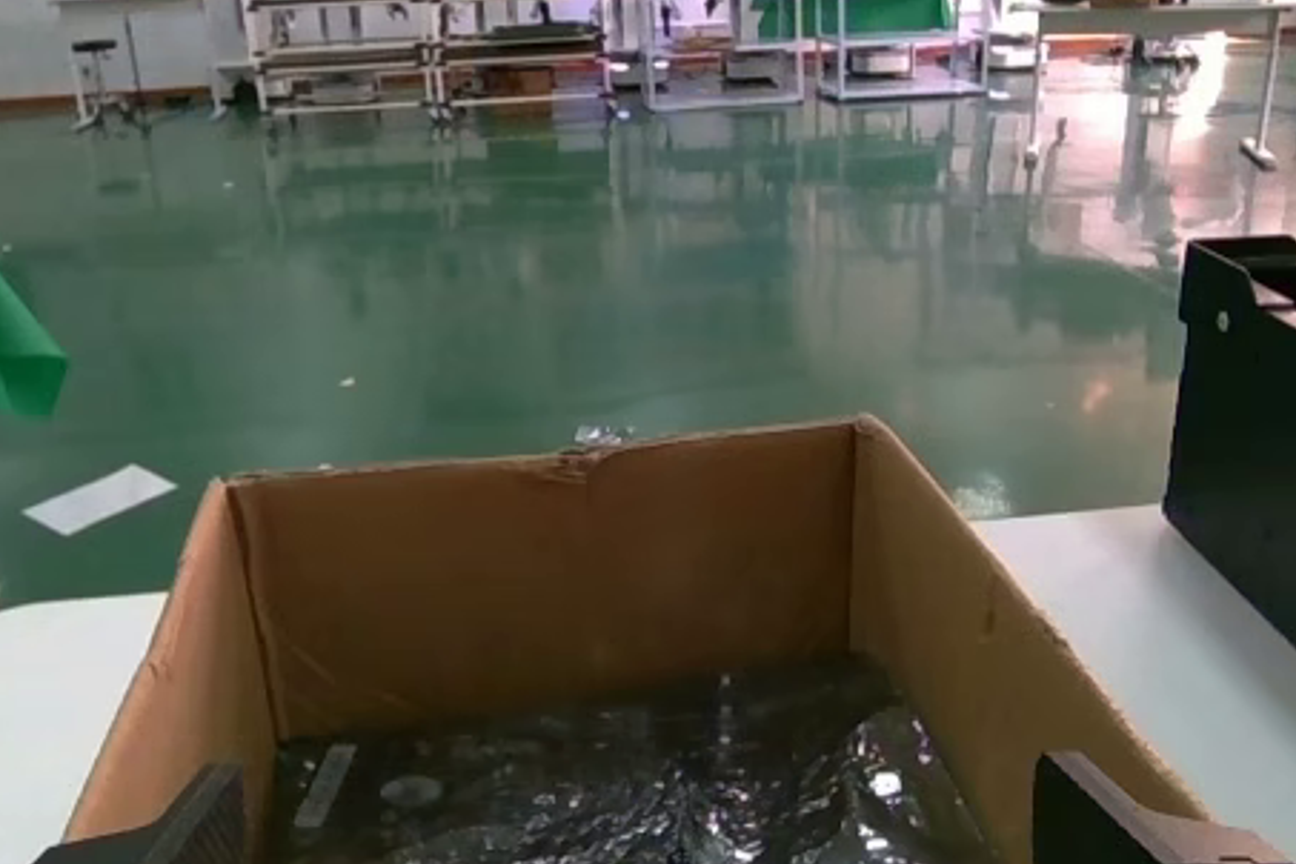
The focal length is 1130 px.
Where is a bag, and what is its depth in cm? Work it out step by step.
Position in the image: (639, 842)
Edges: (274, 838), (969, 828)
Size in pixels = √((969 - 274)² + (838 - 828)²) = 695 px
Physical size ≈ 23.7 cm
Distance from the camera = focal length · physical size / size in pixels = 1130 · 23.7 / 695 = 38.5 cm
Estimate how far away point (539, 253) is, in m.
3.823
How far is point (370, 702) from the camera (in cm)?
43.1
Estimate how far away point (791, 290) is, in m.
3.382
